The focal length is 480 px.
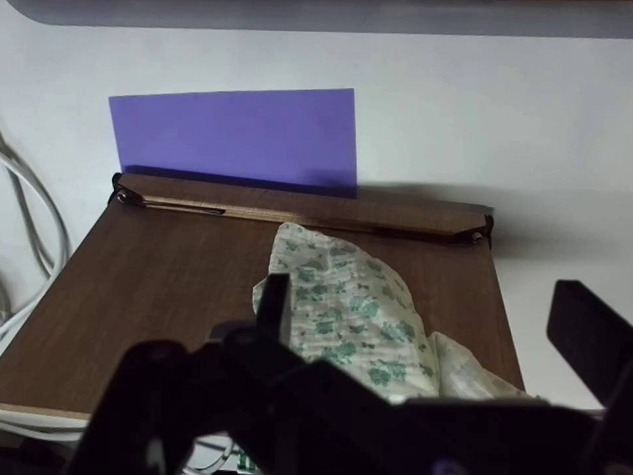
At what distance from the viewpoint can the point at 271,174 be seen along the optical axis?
52.7cm

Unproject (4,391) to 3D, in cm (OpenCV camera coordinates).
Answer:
(-21.6, 10.7, 34.3)

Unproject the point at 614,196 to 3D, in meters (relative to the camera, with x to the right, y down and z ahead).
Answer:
(0.321, -0.044, 0.511)

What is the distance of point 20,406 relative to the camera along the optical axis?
1.105 ft

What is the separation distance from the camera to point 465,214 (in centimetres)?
50.4

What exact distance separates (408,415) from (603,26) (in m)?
0.510

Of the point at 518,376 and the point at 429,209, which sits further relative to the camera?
the point at 429,209

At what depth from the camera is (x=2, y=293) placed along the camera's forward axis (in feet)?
1.962

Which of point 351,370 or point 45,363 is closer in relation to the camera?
point 351,370

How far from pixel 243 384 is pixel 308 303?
0.284m

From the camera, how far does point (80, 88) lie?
0.510 m

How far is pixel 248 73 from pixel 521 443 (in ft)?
1.536

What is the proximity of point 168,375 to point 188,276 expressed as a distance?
0.348 m

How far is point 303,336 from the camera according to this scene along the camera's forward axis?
36.5 centimetres

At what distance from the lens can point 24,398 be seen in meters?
0.341

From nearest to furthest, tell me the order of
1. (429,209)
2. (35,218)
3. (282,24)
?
1. (282,24)
2. (429,209)
3. (35,218)

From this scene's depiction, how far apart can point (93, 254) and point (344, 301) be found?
23.9cm

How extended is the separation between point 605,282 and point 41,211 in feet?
2.134

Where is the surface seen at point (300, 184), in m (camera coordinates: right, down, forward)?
(-0.017, -0.058, 0.529)

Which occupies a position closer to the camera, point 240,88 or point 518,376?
point 518,376

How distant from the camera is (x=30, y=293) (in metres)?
0.597

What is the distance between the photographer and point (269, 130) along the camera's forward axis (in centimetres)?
51.1

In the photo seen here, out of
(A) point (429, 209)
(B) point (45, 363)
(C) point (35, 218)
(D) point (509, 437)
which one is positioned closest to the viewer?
(D) point (509, 437)
